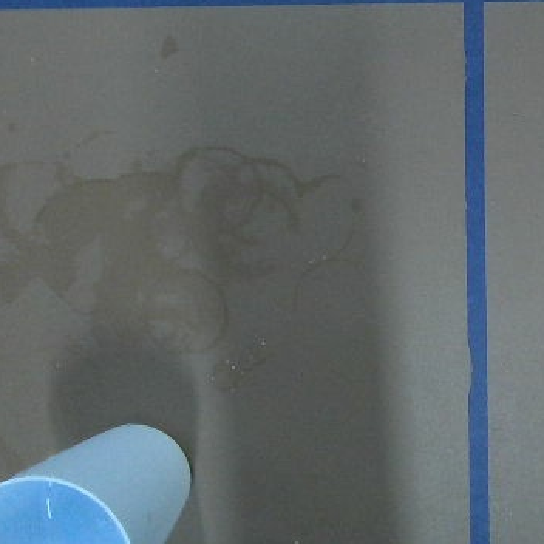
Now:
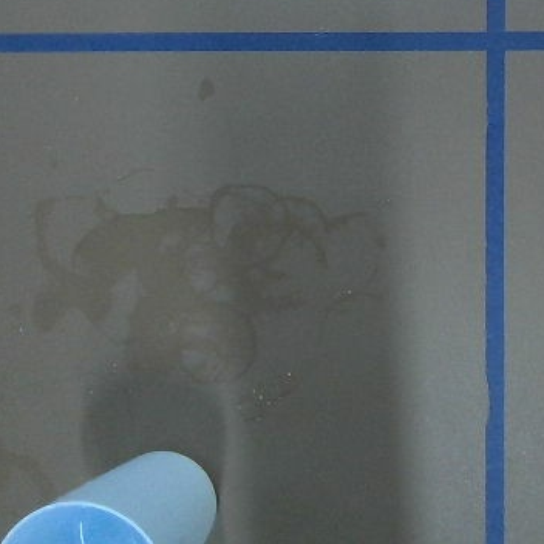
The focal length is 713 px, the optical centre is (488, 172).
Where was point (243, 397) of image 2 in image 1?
[216, 368]
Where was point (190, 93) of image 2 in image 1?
[152, 51]
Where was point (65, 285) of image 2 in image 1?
[27, 254]
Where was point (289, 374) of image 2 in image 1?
[263, 344]
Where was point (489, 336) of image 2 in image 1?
[470, 301]
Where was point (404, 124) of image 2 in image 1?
[378, 81]
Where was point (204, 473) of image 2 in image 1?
[177, 446]
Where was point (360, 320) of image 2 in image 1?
[336, 287]
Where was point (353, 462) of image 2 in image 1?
[331, 433]
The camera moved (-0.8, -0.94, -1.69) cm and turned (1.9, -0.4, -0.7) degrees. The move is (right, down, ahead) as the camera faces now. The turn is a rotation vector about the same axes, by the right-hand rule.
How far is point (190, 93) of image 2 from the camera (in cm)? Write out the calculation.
In image 1: (152, 51)
Lens distortion: small
With the camera's turn undone = (152, 51) rotated by (-1.9, 0.4, 0.7) degrees = (161, 72)
Parallax in x = 161 - 190 = -29 px
Pixels from centre = 161 - 488 = -327 px
Depth = (focal length * move right - pixels from centre * move ahead) / parallax = (713 * (-0.8) - (-327) * (-1.69)) / (-29) = (-570.4 - 552.63) / (-29) = -1123.03 / (-29) = 38.7 cm
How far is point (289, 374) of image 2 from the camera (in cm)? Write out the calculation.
In image 1: (263, 344)
Lens distortion: small
With the camera's turn undone = (263, 344) rotated by (-1.9, 0.4, 0.7) degrees = (264, 366)
Parallax in x = 264 - 289 = -25 px
Pixels from centre = 264 - 488 = -224 px
Depth = (focal length * move right - pixels from centre * move ahead) / parallax = (713 * (-0.8) - (-224) * (-1.69)) / (-25) = (-570.4 - 378.56) / (-25) = -948.96 / (-25) = 38.0 cm
